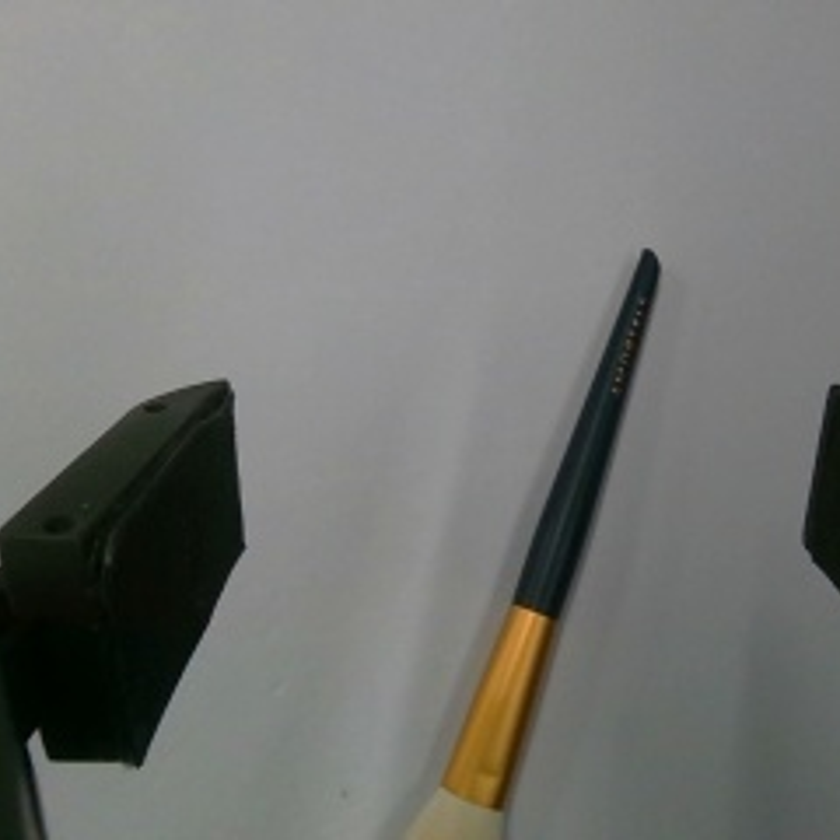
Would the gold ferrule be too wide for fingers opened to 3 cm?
No.

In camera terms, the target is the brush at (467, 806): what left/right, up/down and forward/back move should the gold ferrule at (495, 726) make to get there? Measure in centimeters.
Left by 1 cm, down by 2 cm, forward by 0 cm.

